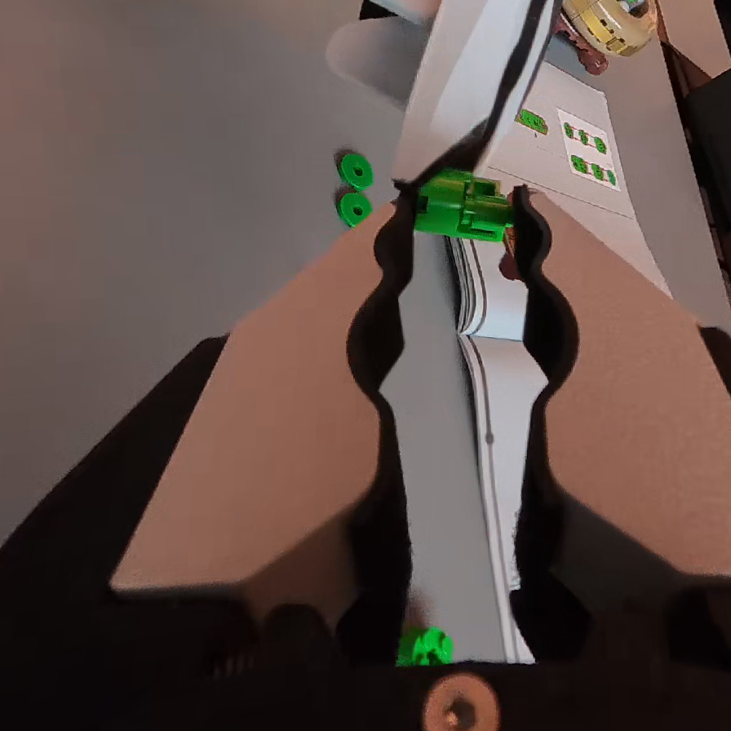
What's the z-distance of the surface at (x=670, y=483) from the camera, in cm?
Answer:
about 7.1 cm
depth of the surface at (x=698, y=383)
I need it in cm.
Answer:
about 8.1 cm
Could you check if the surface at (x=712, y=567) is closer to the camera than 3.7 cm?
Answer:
no
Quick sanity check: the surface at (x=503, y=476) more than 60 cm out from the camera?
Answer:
no
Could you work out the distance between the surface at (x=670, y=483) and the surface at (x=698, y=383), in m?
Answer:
about 0.017 m
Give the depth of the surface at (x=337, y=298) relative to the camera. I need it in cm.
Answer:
about 10.4 cm
